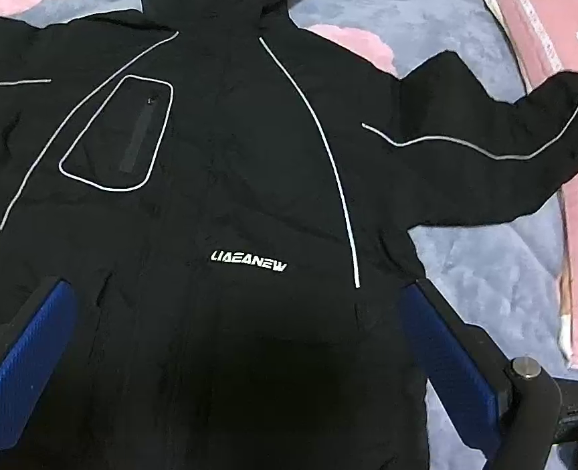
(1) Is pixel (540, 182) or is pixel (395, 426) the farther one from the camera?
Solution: Pixel (540, 182)
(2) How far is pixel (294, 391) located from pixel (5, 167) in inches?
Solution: Approx. 15.0 inches
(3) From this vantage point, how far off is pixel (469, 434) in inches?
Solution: Approx. 3.2 inches
